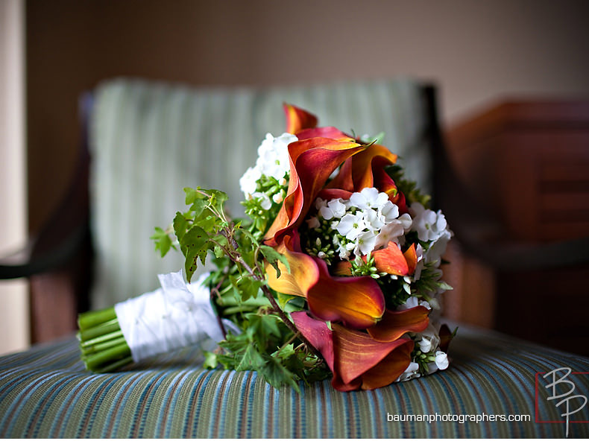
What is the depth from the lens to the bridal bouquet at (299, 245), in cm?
38.9
